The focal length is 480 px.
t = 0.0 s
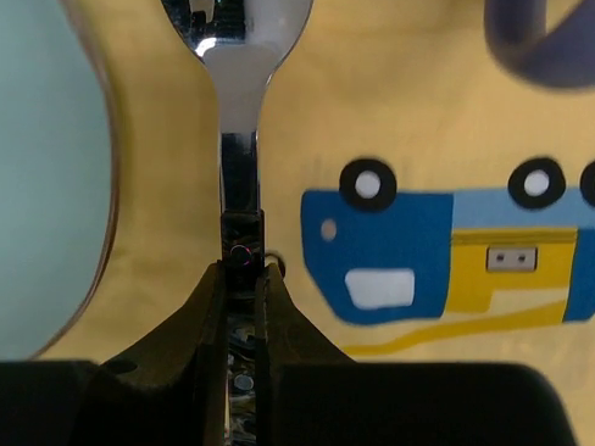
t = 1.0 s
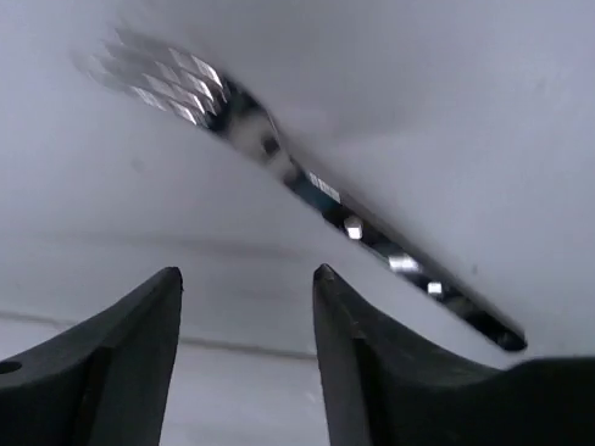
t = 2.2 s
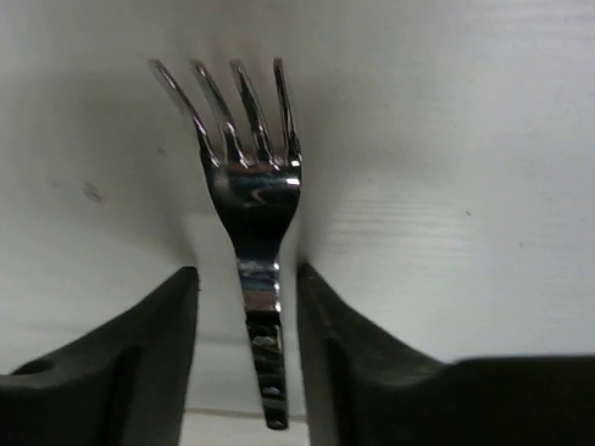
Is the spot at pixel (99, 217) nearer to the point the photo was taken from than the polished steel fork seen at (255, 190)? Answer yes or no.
No.
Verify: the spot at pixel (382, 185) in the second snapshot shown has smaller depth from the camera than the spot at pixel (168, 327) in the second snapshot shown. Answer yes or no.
No.
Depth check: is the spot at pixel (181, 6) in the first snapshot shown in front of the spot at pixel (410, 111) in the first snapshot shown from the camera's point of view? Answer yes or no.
Yes.
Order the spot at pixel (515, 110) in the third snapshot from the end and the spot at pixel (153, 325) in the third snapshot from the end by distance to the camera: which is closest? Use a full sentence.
Measured from the camera, the closer of the spot at pixel (515, 110) in the third snapshot from the end and the spot at pixel (153, 325) in the third snapshot from the end is the spot at pixel (515, 110) in the third snapshot from the end.
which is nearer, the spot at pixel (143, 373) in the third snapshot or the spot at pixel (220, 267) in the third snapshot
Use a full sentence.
The spot at pixel (143, 373) in the third snapshot and the spot at pixel (220, 267) in the third snapshot differ in depth, and the closer of them is the spot at pixel (143, 373) in the third snapshot.
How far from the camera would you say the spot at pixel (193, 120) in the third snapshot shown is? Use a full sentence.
The spot at pixel (193, 120) in the third snapshot shown sits 10.7 centimetres from the camera.
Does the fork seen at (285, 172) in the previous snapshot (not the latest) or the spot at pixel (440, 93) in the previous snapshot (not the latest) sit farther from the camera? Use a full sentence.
In terms of distance to the camera, between the fork seen at (285, 172) in the previous snapshot (not the latest) and the spot at pixel (440, 93) in the previous snapshot (not the latest) the larger belongs to the fork seen at (285, 172) in the previous snapshot (not the latest).
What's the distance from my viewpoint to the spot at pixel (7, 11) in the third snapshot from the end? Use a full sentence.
The spot at pixel (7, 11) in the third snapshot from the end lies at roughly 13.3 centimetres from the camera.
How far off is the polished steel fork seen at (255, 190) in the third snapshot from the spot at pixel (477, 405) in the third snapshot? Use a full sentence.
The estimated distance from the polished steel fork seen at (255, 190) in the third snapshot to the spot at pixel (477, 405) in the third snapshot is 8.6 centimetres.
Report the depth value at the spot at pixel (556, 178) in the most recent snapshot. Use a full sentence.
The depth of the spot at pixel (556, 178) in the most recent snapshot is 12.3 centimetres.
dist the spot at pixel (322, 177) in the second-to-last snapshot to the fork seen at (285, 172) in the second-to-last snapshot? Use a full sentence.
Taking depth into account, the spot at pixel (322, 177) in the second-to-last snapshot and the fork seen at (285, 172) in the second-to-last snapshot are 1.4 centimetres apart.
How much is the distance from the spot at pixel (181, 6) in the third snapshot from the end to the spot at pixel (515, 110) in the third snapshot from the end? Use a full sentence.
Measured in 3D, the distance from the spot at pixel (181, 6) in the third snapshot from the end to the spot at pixel (515, 110) in the third snapshot from the end is 10.5 centimetres.
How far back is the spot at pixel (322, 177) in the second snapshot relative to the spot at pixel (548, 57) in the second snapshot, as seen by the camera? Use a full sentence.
The front-to-back separation from the spot at pixel (548, 57) in the second snapshot back to the spot at pixel (322, 177) in the second snapshot is 3.6 centimetres.
